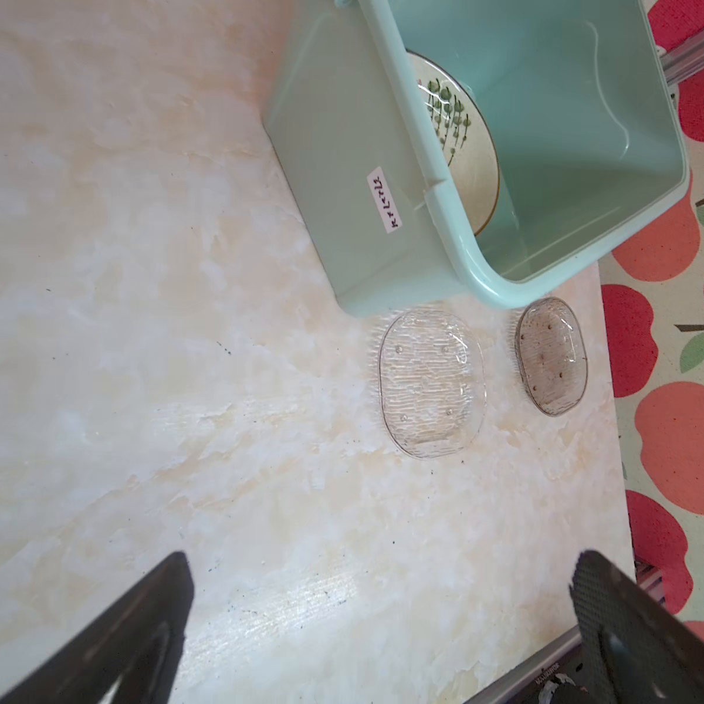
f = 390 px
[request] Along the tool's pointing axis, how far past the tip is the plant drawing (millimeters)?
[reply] 392 millimeters
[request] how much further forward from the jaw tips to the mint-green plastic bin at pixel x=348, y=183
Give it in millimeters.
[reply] 246 millimeters
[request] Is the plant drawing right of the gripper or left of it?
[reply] right
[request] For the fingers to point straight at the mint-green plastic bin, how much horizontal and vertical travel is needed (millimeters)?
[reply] left: 23 millimeters; up: 57 millimeters
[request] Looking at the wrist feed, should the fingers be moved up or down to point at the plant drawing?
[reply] up
